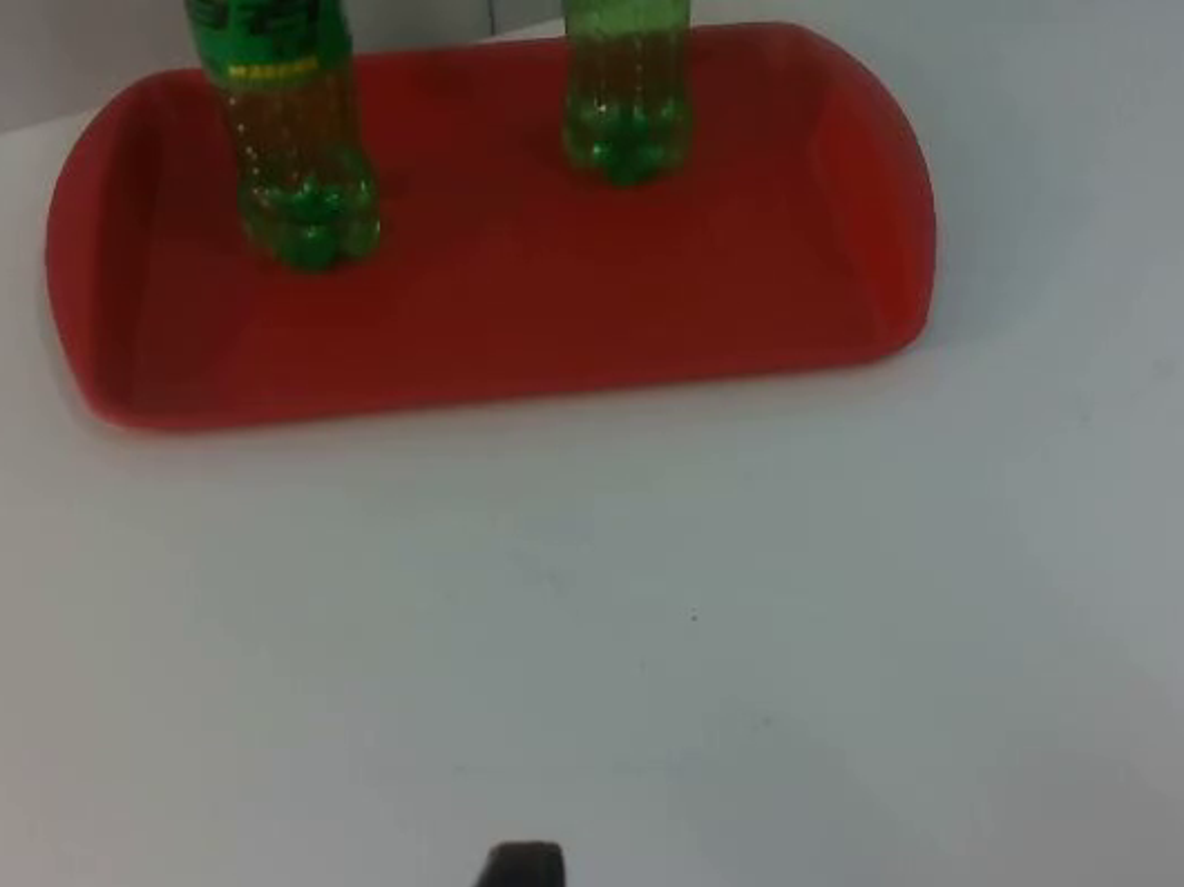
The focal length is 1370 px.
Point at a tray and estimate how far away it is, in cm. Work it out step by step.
Pixel: (521, 278)
Endpoints: (49, 262), (928, 187)
Size in pixels = √((928 - 49)² + (262 - 187)²) = 882 px
True size ≈ 37.7 cm
Depth = focal length × true size / size in pixels = 1370 × 37.7 / 882 = 58.6 cm
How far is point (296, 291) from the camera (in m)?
0.601
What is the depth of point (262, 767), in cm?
45.1
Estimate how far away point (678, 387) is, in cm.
56.7
